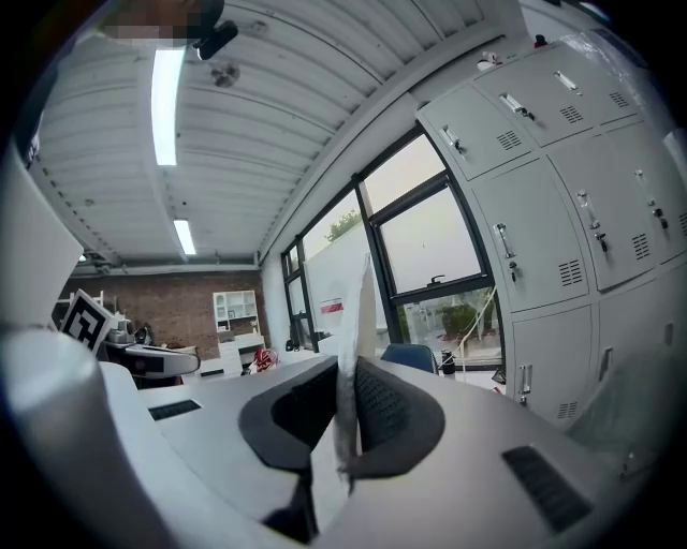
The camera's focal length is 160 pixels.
From the viewpoint of this photo, the point at <233, 293> is 3.7m away.
From the viewpoint of this photo, the point at <428, 335> is 1.4m away.
From the viewpoint of this photo, the point at <199, 240> is 2.8m away.
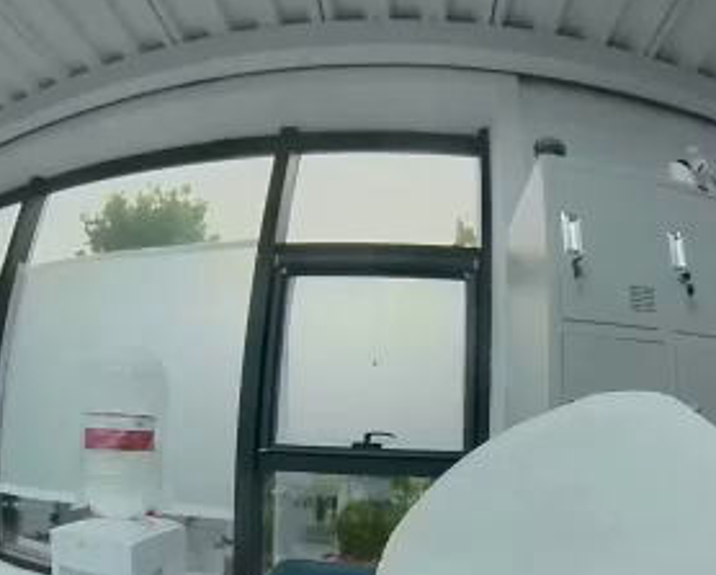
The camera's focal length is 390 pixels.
From the viewpoint of this photo, the point at <261, 411> is 1.5m away.
From the viewpoint of this photo, the point at <173, 290> is 1.9m away.
From the viewpoint of this photo, the point at <367, 235> is 1.9m away.
